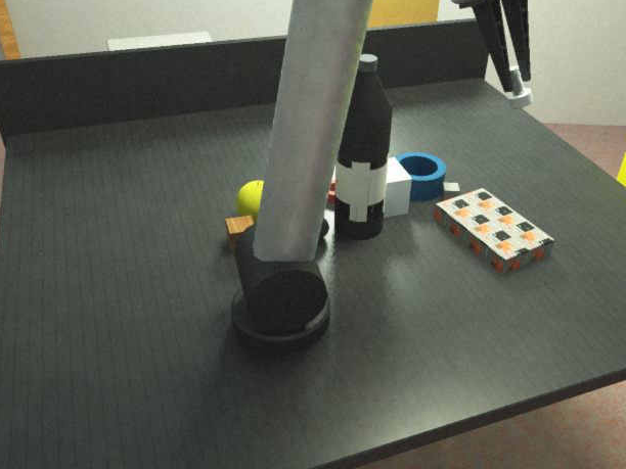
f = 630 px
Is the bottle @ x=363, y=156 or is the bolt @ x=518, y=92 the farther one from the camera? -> bottle
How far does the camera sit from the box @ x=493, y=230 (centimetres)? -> 106.5
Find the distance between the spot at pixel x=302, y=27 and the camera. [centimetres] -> 66.1
